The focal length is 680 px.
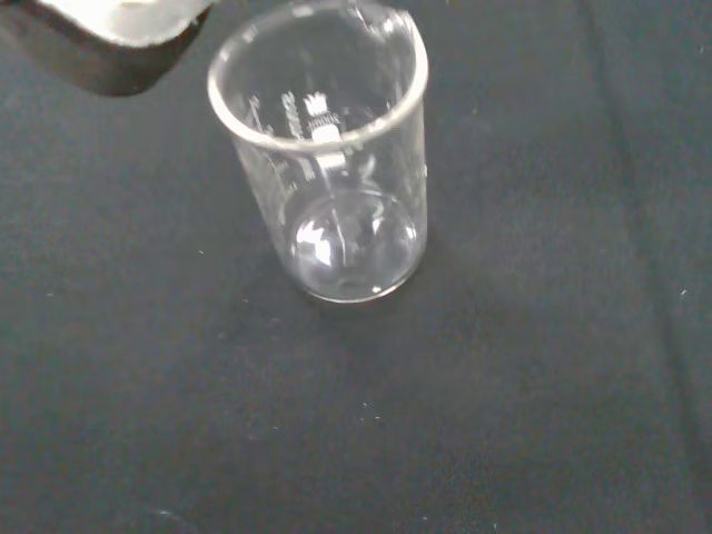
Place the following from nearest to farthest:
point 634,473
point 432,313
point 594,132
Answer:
point 634,473
point 432,313
point 594,132

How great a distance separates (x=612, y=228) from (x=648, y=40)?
0.119m

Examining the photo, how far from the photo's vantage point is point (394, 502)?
0.738 ft

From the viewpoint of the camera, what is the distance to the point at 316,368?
25.4cm

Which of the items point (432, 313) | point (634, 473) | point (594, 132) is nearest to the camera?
point (634, 473)

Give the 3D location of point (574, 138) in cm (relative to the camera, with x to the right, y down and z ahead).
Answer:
(9.6, -5.8, 30.5)

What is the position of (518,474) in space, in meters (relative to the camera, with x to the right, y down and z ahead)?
(0.053, 0.069, 0.227)

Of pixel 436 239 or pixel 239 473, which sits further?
pixel 436 239

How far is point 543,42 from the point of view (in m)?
0.341

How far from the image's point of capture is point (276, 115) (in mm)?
236

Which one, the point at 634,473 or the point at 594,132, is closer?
the point at 634,473

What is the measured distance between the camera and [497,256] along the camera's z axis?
0.275 meters

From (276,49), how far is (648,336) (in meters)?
0.166

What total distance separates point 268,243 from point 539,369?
0.121 metres

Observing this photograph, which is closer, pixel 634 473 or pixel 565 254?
pixel 634 473

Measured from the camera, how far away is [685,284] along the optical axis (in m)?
0.261

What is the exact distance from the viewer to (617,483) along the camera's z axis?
0.731 feet

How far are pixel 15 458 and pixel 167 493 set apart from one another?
5.9 cm

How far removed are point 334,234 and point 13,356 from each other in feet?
0.455

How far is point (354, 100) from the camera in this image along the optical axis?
24.2 centimetres

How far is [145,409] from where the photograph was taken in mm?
251

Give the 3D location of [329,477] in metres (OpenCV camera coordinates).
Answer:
(-0.010, 0.071, 0.231)

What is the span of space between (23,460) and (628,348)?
0.220 meters
